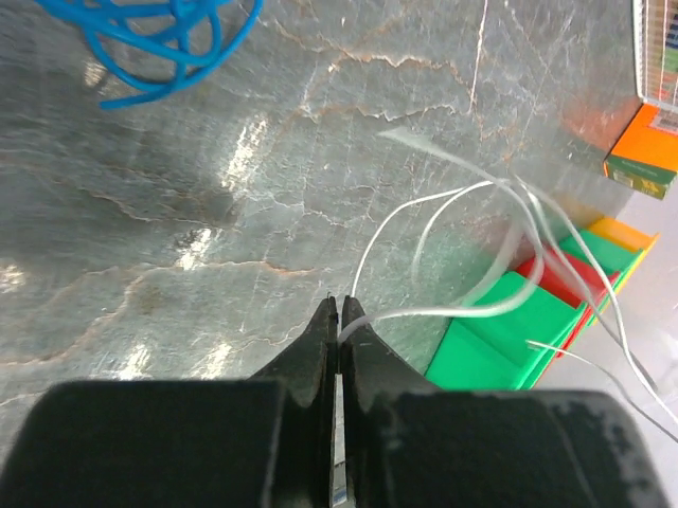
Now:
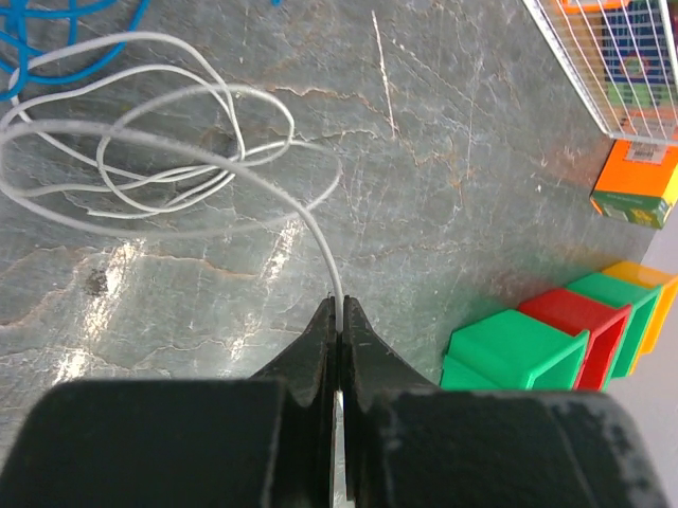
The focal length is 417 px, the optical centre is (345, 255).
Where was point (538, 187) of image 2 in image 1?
[569, 155]
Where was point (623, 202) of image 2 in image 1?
[637, 171]
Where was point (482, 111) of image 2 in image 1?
[552, 78]
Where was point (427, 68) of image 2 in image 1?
[521, 29]
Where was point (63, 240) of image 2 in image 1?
[115, 260]
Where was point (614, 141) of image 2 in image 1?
[642, 104]
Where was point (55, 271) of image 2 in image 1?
[104, 295]
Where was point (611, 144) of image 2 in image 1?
[638, 107]
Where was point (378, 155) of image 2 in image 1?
[451, 132]
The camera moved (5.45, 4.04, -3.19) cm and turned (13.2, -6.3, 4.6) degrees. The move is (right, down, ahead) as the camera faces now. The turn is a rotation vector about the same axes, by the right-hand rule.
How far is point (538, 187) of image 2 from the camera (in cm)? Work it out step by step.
In image 1: (569, 155)
Lens distortion: small
Corrected for the turn = (569, 155) rotated by (-13.2, 6.3, -4.6) degrees = (618, 230)
Parallax in x = 618 - 538 = 80 px
Pixels from centre = 618 - 345 = 273 px
Depth = (focal length * move right - pixels from centre * move ahead) / parallax = (417 * 5.45 - 273 * (-3.19)) / 80 = (2272.65 - (-870.87)) / 80 = 3143.52 / 80 = 39.3 cm
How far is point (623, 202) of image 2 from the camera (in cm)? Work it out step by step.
In image 1: (637, 171)
Lens distortion: small
Corrected for the turn = (637, 171) rotated by (-13.2, 6.3, -4.6) degrees = (697, 239)
Parallax in x = 697 - 623 = 74 px
Pixels from centre = 697 - 345 = 352 px
Depth = (focal length * move right - pixels from centre * move ahead) / parallax = (417 * 5.45 - 352 * (-3.19)) / 74 = (2272.65 - (-1122.88)) / 74 = 3395.53 / 74 = 45.9 cm
